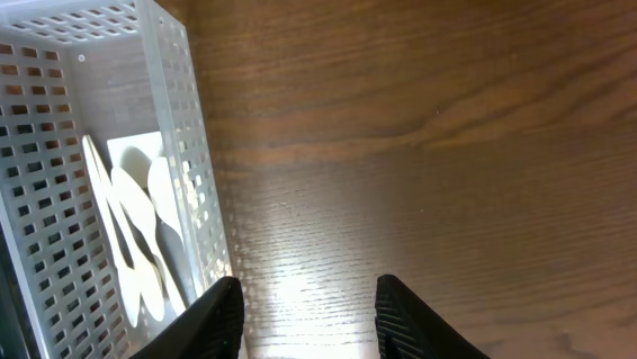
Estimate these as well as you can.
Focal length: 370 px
What's the spatial distance between the spot at pixel (602, 335) and the spot at pixel (143, 63) in inches? Return JSON. -> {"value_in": 17.8}
Depth of the spot at pixel (143, 63) from the viewer in inches? Return JSON. -> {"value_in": 11.2}
ok so the spot at pixel (602, 335) and the spot at pixel (186, 163), which one is further away from the camera in this shot
Return JSON. -> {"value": "spot at pixel (602, 335)"}
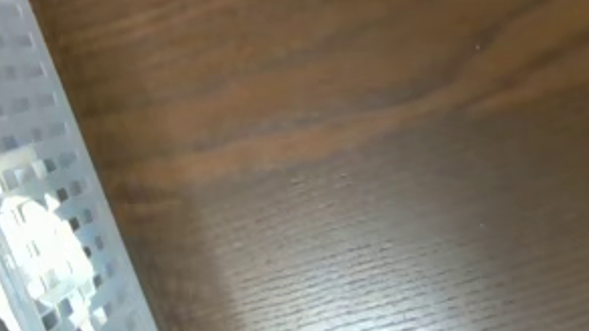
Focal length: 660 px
What's the spatial distance between the spot at pixel (497, 245) and the spot at pixel (184, 243) in inches? Return JSON. -> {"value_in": 5.9}
Depth of the spot at pixel (452, 327) from the viewer in inches? Return JSON. -> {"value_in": 12.1}
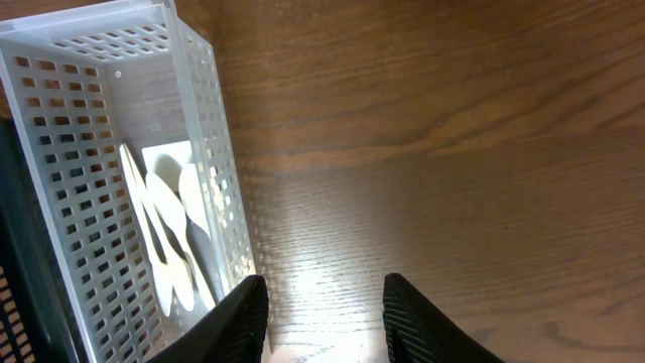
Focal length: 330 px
What's the spatial distance between the spot at pixel (138, 148) and the spot at pixel (91, 321) in inches? Return JSON. -> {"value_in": 5.8}
Depth of the spot at pixel (492, 312) from the viewer in inches? Return JSON. -> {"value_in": 12.6}
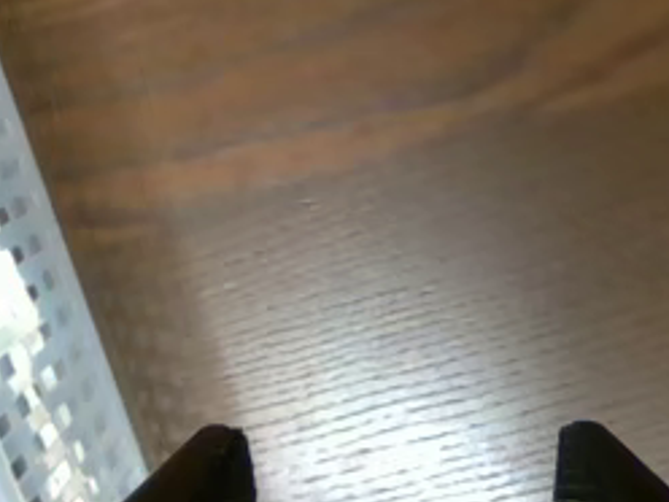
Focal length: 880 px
What's the spatial distance between the spot at pixel (33, 387) and the spot at pixel (111, 147) in inches? Return JSON. -> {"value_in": 3.4}
Depth of the spot at pixel (33, 387) from the viewer in inches? Return JSON. -> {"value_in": 11.1}
